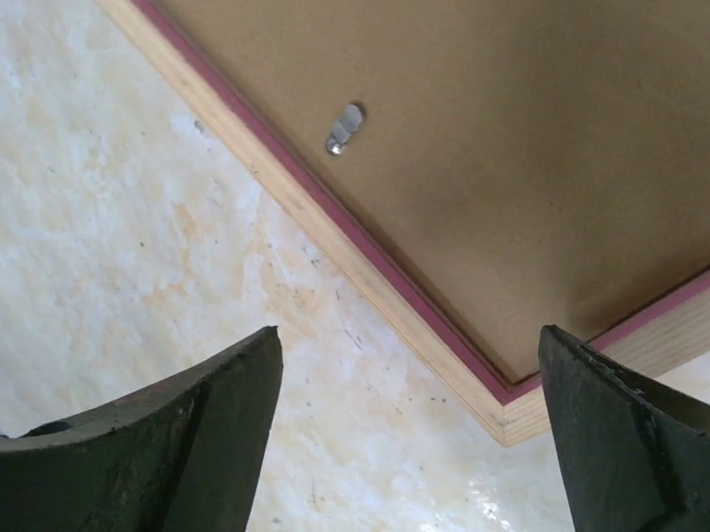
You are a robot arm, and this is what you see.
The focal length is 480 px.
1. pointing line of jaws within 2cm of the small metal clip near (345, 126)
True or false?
false
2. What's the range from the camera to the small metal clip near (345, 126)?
16.0cm
